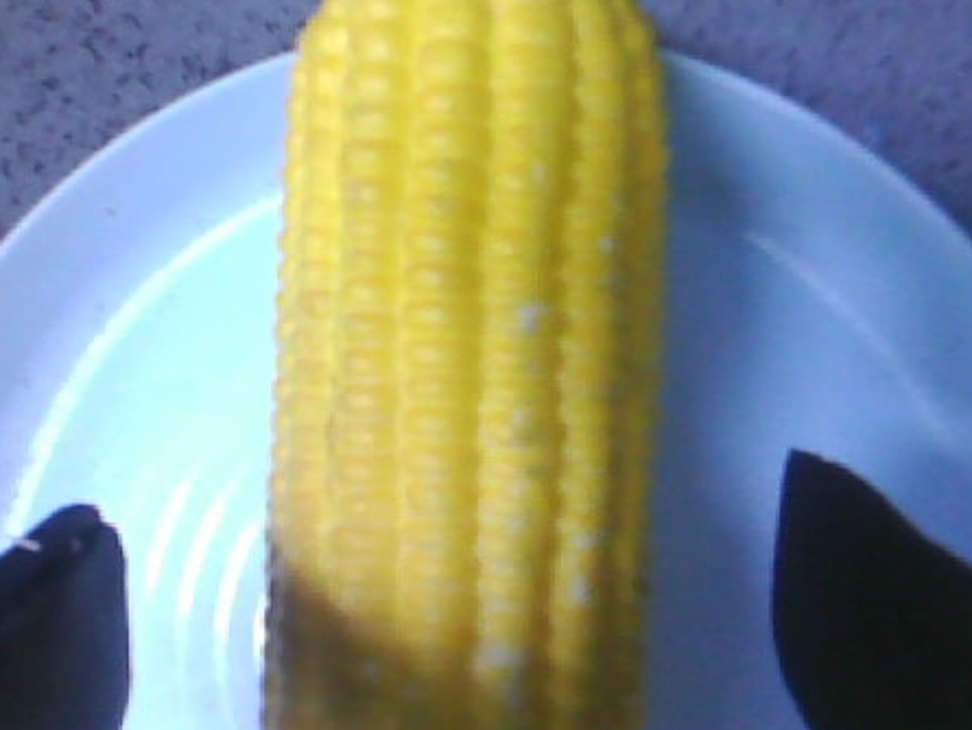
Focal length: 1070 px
- How far forward, along the gripper's axis, is the corn @ (x=475, y=184) from the tips of the jaws? Use centimetres.
- Roughly 1.8 centimeters.
- Does the plate @ (x=97, y=370) sit on the left-hand side of the gripper in this picture?
- Yes.
- How much higher or lower than the tool line is the corn @ (x=475, y=184), as seen by the wrist camera? Use centimetres.
- Up 3.9 centimeters.
